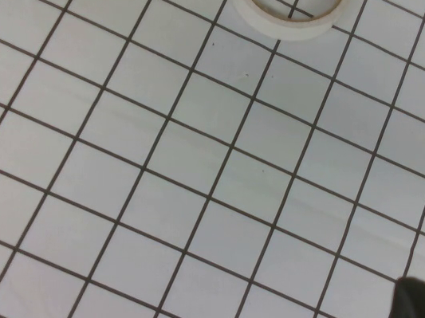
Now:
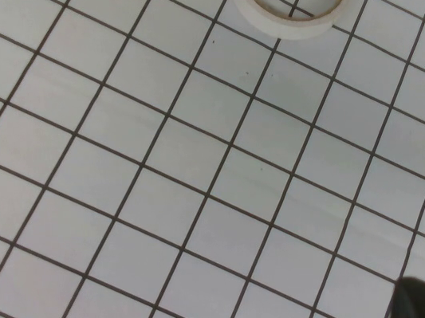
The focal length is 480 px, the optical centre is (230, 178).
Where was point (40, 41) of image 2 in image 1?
[40, 46]
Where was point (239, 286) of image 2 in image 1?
[242, 288]
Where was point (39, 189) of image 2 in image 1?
[41, 194]
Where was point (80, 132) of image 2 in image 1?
[81, 137]
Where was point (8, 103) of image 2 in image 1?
[9, 108]
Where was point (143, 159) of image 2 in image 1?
[145, 162]
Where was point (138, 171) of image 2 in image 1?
[139, 175]
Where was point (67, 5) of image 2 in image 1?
[66, 10]
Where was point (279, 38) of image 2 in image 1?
[279, 39]
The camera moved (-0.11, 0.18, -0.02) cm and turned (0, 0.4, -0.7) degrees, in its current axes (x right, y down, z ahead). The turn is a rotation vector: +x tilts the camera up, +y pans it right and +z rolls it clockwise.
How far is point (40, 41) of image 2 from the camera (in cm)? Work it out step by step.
Same point in image 1: (40, 46)
Lens distortion: small
With the camera's turn undone = (40, 46) rotated by (0, -0.4, 0.7) degrees = (38, 43)
Shift in x = 38 - 40 = -2 px, too small to triangulate
Depth by eye ≈ 33.0 cm
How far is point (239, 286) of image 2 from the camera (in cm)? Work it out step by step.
Same point in image 1: (242, 288)
Lens distortion: small
With the camera's turn undone = (242, 288) rotated by (0, -0.4, 0.7) degrees = (237, 288)
Shift in x = 237 - 239 = -2 px, too small to triangulate
Depth by eye ≈ 32.3 cm
